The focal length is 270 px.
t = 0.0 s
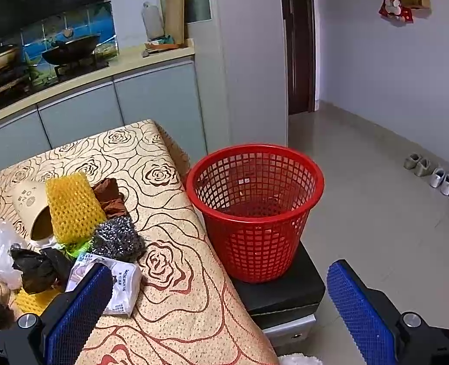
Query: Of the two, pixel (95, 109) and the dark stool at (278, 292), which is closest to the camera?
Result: dark stool at (278, 292)
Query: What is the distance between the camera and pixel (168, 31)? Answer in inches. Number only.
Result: 46.8
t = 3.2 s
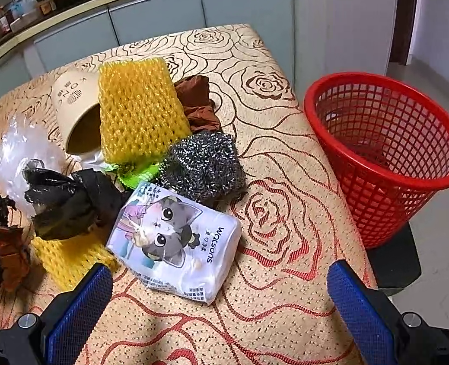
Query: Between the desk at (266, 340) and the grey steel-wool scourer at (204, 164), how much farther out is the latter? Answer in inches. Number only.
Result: 1.4
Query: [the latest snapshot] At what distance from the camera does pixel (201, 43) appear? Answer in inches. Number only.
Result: 16.7
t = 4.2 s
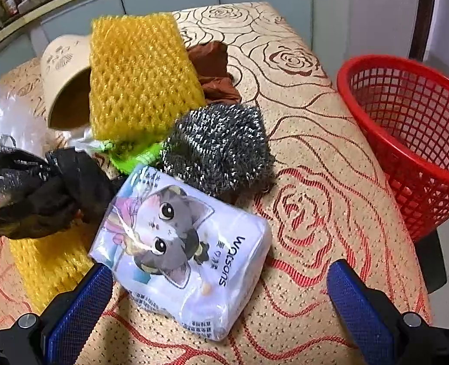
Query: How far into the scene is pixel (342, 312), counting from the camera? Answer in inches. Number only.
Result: 3.6
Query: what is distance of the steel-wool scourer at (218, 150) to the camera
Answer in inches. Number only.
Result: 4.5
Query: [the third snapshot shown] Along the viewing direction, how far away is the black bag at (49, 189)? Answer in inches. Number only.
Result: 3.9
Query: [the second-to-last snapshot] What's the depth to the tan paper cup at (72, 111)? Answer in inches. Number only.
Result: 7.2
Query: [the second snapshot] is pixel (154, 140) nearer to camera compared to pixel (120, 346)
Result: no
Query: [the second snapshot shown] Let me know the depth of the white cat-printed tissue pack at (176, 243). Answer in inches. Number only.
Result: 5.9
